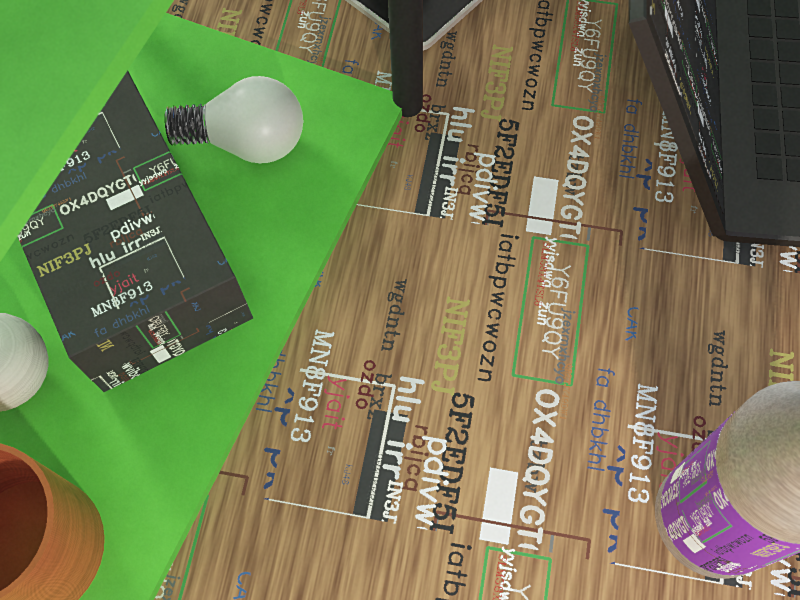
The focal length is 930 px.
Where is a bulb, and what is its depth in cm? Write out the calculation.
Location: (242, 120)
Opposite edges: (165, 119), (302, 119)
Apparent span = 302 - 165 = 137 px
Real span ≈ 8.6 cm
Depth = focal length · real span / apparent span = 930 · 8.6 / 137 = 58.4 cm
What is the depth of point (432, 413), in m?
0.556
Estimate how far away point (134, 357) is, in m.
0.537
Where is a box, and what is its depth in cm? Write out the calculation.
Location: (128, 251)
Opposite edges: (33, 273), (191, 193)
Apparent span = √((191 - 33)² + (273 - 193)²) = 177 px
Real span ≈ 9.8 cm
Depth = focal length · real span / apparent span = 930 · 9.8 / 177 = 51.5 cm
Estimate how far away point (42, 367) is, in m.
0.532
